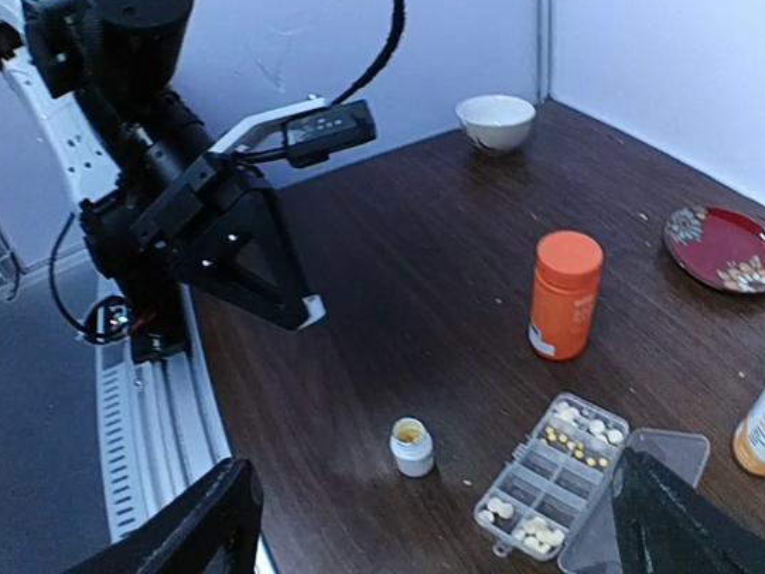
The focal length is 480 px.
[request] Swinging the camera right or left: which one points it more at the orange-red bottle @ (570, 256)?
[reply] right
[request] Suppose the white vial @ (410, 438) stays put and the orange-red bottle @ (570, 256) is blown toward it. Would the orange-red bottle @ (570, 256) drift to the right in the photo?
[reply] no
